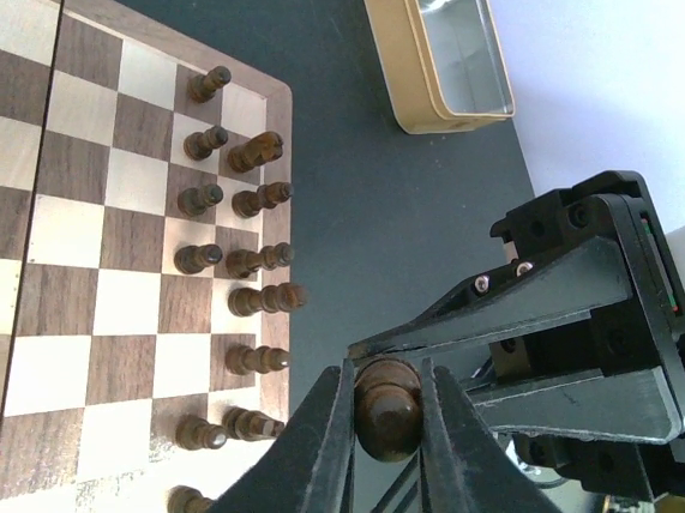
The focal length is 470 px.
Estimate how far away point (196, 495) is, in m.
0.228
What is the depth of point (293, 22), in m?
0.387
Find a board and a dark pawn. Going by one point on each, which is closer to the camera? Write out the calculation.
Board: pixel (118, 339), depth ≈ 21.9 cm
Dark pawn: pixel (204, 86), depth ≈ 26.7 cm
Compare the depths: 21.9 < 26.7
Closer to the camera: board
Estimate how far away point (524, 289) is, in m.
0.127
